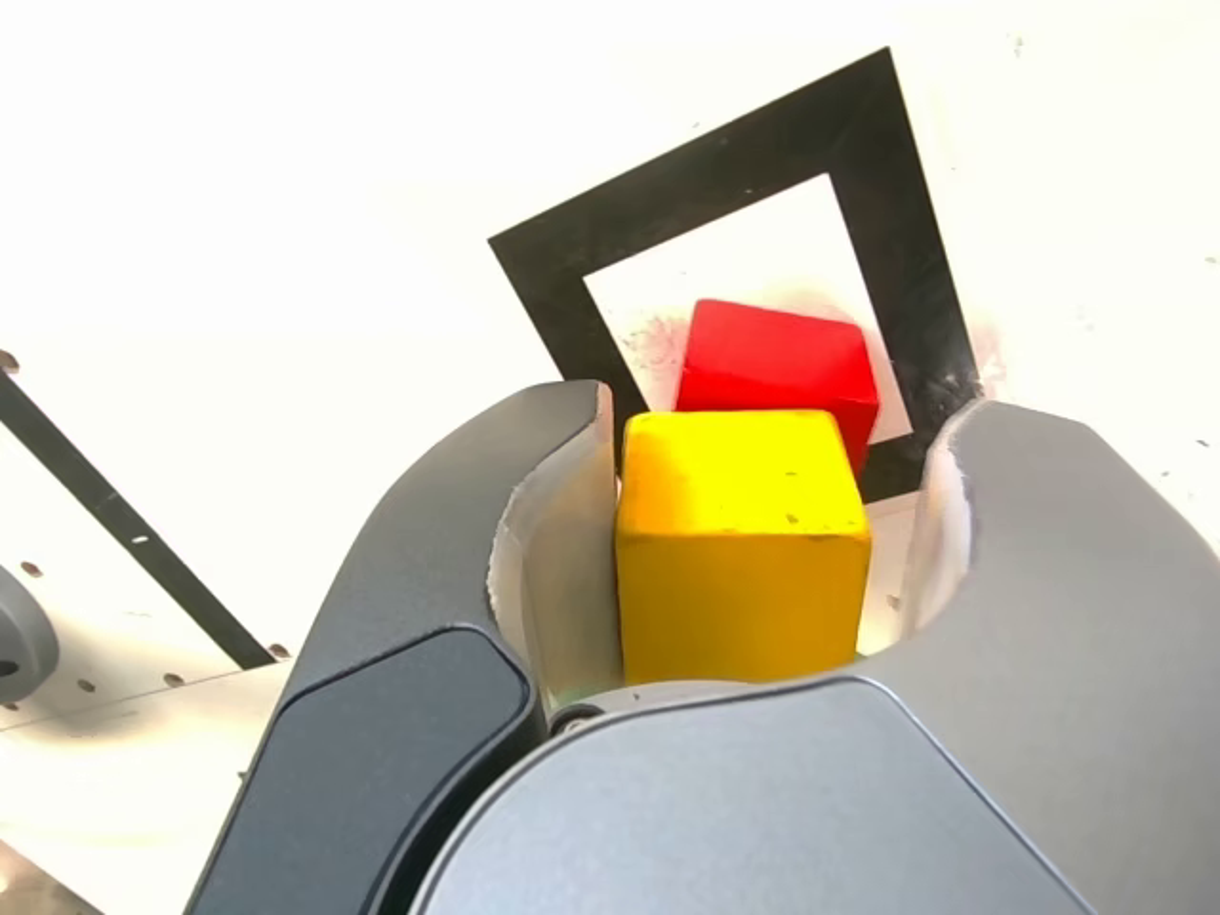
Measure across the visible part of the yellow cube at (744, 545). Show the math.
Real span ≈ 3.8 cm
Opposite edges: (616, 548), (870, 544)
Span in the image = sqrt((870 - 616)^2 + (548 - 544)^2) = 254 px
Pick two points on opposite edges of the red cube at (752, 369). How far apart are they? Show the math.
Real span ≈ 4.1 cm
Opposite edges: (685, 350), (877, 404)
Span in the image = sqrt((877 - 685)^2 + (404 - 350)^2) = 199 px
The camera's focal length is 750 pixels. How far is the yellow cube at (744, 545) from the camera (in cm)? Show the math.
Depth = focal length * real span / span in the image = 750 * 3.8 / 254 = 11.2 cm
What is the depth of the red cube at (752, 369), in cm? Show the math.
Depth = focal length * real span / span in the image = 750 * 4.1 / 199 = 15.5 cm
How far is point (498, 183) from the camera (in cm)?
17.6
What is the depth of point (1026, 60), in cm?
14.4
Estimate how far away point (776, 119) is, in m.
0.158
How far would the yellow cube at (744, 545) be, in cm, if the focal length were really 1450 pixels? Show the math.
Depth = focal length * real span / span in the image = 1450 * 3.8 / 254 = 21.7 cm
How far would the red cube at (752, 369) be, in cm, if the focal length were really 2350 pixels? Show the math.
Depth = focal length * real span / span in the image = 2350 * 4.1 / 199 = 48.4 cm
